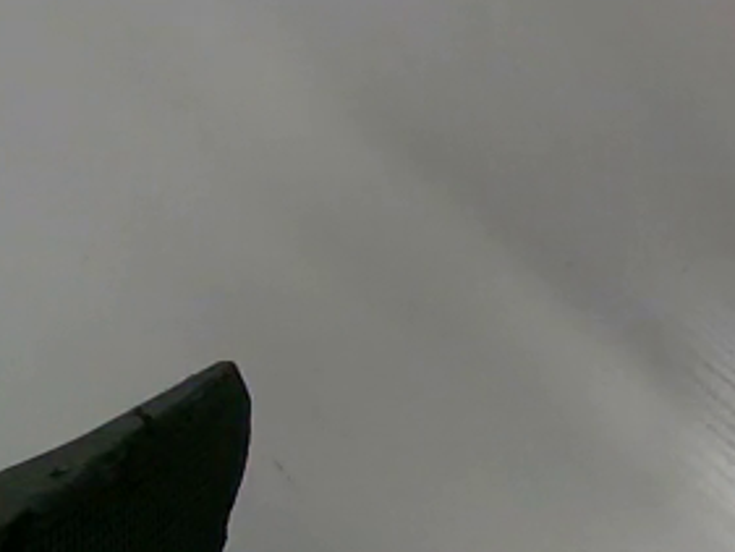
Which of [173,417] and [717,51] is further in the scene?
[717,51]

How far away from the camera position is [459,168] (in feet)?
1.23

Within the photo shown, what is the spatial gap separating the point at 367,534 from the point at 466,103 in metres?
0.16

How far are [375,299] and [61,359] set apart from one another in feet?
0.39

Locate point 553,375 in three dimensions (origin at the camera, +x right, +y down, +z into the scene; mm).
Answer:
(67, 36, 361)

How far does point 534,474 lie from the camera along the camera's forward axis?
0.36m

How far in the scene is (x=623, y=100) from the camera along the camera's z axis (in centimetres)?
36.3

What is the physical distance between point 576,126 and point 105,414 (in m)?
0.20

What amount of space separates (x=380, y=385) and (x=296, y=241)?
0.201ft

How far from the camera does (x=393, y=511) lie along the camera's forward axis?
14.58 inches

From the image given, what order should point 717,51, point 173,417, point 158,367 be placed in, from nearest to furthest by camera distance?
point 173,417
point 717,51
point 158,367

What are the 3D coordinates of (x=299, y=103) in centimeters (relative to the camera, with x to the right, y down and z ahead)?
(-2.4, -6.4, 39.1)

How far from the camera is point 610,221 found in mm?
361

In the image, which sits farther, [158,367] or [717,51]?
[158,367]

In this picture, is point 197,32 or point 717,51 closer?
point 717,51

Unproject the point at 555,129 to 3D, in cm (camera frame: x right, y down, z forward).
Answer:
(6.9, -5.4, 36.8)

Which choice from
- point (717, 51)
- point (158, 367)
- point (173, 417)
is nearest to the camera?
point (173, 417)

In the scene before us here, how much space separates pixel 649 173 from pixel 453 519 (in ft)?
0.47

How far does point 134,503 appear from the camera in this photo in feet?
0.39

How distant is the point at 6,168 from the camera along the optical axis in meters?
0.41

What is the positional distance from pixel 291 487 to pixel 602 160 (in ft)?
0.54

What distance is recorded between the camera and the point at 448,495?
0.37 m

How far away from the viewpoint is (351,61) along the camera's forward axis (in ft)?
1.27
